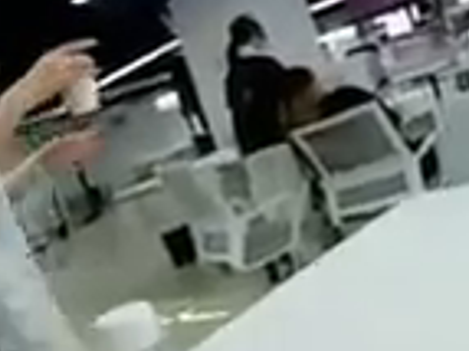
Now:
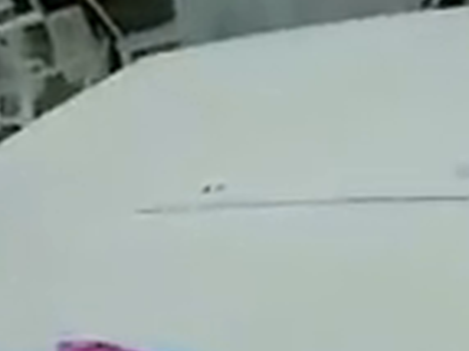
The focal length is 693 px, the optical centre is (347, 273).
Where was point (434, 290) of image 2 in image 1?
out of view
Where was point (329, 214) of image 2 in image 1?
out of view
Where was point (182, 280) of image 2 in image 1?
out of view
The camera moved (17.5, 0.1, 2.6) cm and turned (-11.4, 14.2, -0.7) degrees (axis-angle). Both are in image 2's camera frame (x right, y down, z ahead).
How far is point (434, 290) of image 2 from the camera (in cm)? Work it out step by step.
In image 1: out of view, so can't triangulate
Depth by eye ≈ 35.5 cm
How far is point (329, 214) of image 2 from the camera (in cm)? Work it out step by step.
In image 1: out of view, so can't triangulate
Depth by eye ≈ 45.4 cm
